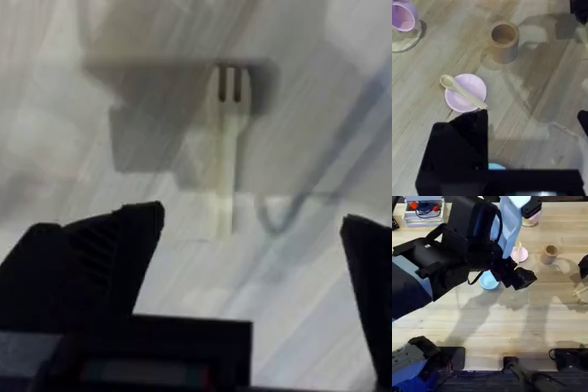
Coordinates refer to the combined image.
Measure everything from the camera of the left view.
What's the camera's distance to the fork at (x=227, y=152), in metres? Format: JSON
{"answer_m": 0.242}
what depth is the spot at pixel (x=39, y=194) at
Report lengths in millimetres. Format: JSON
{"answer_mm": 264}
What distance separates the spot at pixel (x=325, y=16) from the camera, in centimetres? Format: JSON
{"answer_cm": 20.6}
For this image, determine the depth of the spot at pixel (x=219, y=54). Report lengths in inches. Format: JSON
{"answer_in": 8.6}
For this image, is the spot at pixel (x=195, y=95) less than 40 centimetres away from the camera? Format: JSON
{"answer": true}
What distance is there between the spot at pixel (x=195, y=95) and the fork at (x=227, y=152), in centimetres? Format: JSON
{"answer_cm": 3.9}
